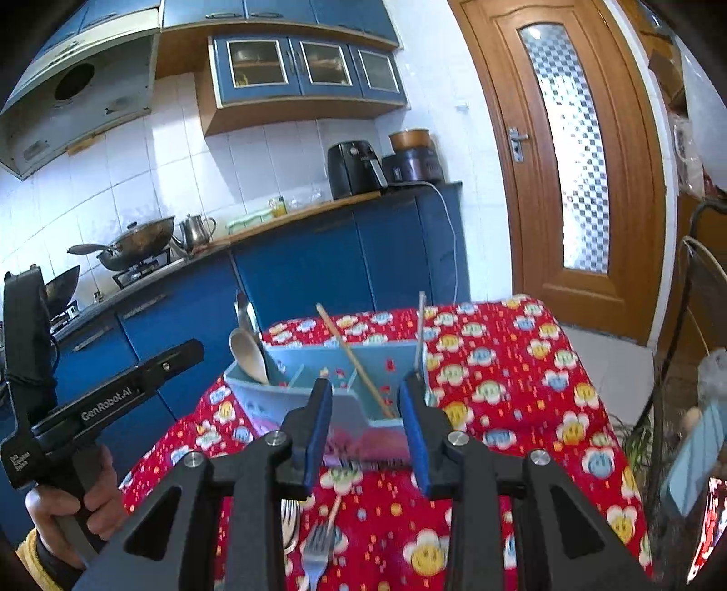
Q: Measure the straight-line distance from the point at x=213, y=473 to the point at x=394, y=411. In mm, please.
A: I get 237 mm.
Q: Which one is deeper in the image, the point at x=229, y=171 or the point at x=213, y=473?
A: It's the point at x=229, y=171.
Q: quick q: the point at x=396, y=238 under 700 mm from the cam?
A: no
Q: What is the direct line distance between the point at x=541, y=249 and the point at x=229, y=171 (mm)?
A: Around 1594 mm.
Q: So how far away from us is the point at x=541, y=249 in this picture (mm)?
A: 1202 mm from the camera.
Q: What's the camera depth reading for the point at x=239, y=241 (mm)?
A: The point at x=239, y=241 sits about 709 mm away.
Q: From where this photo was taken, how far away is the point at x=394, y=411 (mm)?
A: Estimated at 282 mm.
